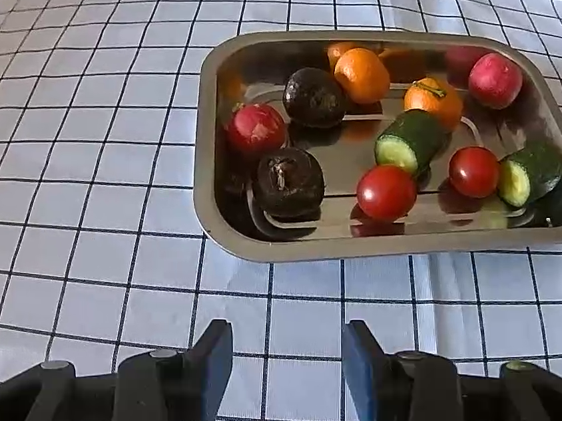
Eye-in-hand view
Q1. Does the red tomato at column 384, row 189 fall inside the left half of the frame?
A1. no

Q2. If the steel tray at column 247, row 69 and the red tomato at column 384, row 189 were moved into a crowded drawer, which would need the smaller clear patch, the red tomato at column 384, row 189 or the steel tray at column 247, row 69?
A2. the red tomato

Q3. If the steel tray at column 247, row 69 and the red tomato at column 384, row 189 were each laid flat in a case, which would need the longer case, the red tomato at column 384, row 189 or the steel tray at column 247, row 69?
A3. the steel tray

